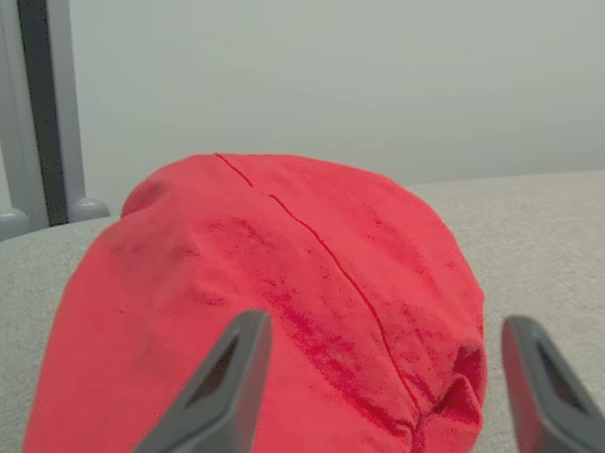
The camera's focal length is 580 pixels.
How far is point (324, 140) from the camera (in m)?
0.78
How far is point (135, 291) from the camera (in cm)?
22.4
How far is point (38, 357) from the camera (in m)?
0.28
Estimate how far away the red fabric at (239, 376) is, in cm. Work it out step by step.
True size: about 16.7 cm
Opposite edges: (46, 352), (481, 407)
Size in pixels = sqrt((481 - 46)^2 + (407 - 352)^2) = 438 px
Depth = focal length * true size / size in pixels = 580 * 16.7 / 438 = 22.1 cm
